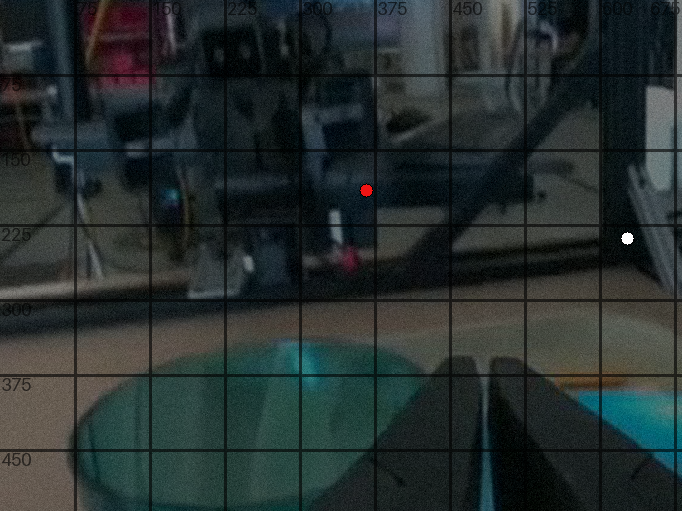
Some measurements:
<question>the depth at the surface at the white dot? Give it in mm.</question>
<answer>828 mm</answer>
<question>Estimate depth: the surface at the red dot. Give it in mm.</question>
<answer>1188 mm</answer>
